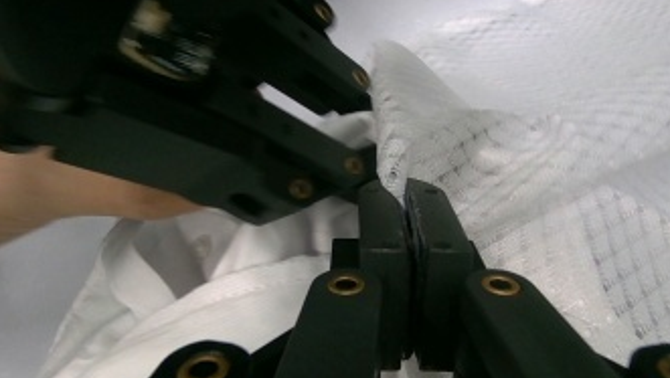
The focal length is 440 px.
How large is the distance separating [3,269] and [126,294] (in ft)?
0.335

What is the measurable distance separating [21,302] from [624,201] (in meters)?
0.275

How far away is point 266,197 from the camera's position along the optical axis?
0.114 metres

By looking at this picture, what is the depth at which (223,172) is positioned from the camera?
0.102 m

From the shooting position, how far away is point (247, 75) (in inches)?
5.44

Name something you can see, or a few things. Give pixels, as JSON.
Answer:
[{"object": "white mesh bag", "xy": [628, 160]}]

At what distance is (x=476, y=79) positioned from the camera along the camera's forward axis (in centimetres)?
24.4

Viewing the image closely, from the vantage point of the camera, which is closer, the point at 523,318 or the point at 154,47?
the point at 523,318

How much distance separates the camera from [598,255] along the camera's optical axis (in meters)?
0.153

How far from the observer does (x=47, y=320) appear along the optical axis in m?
0.212

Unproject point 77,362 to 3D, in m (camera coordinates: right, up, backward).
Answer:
(-0.095, -0.065, -0.165)

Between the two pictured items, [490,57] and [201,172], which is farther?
[490,57]

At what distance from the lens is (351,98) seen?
147mm

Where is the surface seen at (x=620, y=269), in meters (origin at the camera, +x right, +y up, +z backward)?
(0.102, -0.029, -0.149)

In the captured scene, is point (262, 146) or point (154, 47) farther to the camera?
point (262, 146)

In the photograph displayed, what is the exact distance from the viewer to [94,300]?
7.03 inches

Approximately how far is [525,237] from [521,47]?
144 millimetres

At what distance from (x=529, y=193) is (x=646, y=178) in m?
0.059
